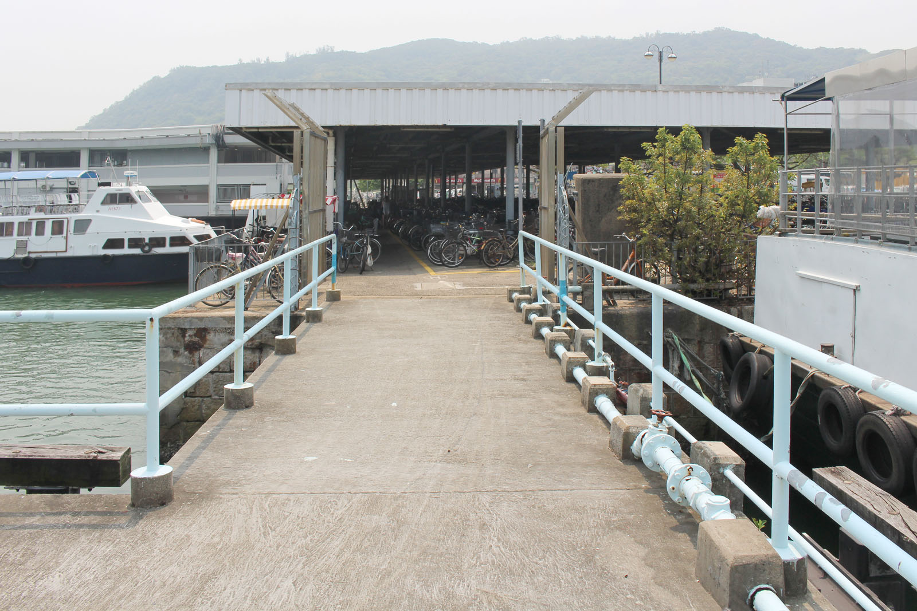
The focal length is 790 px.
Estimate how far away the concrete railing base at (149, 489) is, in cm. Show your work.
Edge pixels: (130, 486), (172, 486)
Real size ~ 22.4 cm
Size in the image = 172 - 130 = 42 px
Distance = focal length * real size / size in the image = 790 * 22.4 / 42 = 421.3 cm
